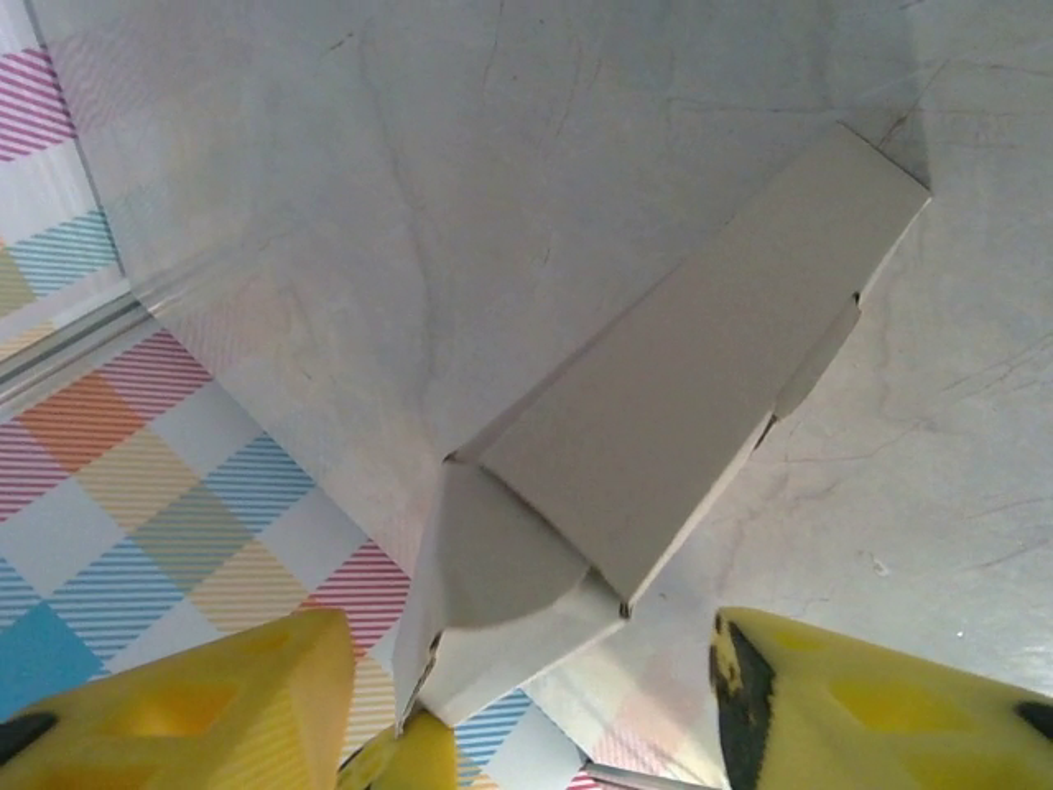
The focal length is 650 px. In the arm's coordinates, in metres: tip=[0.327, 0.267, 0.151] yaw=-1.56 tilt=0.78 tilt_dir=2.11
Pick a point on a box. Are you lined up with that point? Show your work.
Box: at (691, 395)
Where the gripper would land if lowered straight down: (546, 621)
Error right in the image ≈ -0.001 m
Error up in the image ≈ 0.017 m
Image right, in the arm's axes = (cos(yaw), sin(yaw)) = (cos(-1.56), sin(-1.56)) = (0.011, -1.000)
Image up, in the arm's axes = (-sin(yaw), cos(yaw)) = (1.000, 0.011)
Move = error right * image right + error up * image up = -0.001 * (0.011, -1.000) + 0.017 * (1.000, 0.011) = (0.017, 0.001) m
Target = tip + move = (0.327, 0.267) + (0.017, 0.001) = (0.344, 0.268) m
Distance to move = sqrt(0.017^2 + 0.001^2) = 0.017 m
Lined up (within 0.02 m)? 0.017 < 0.02, so yes
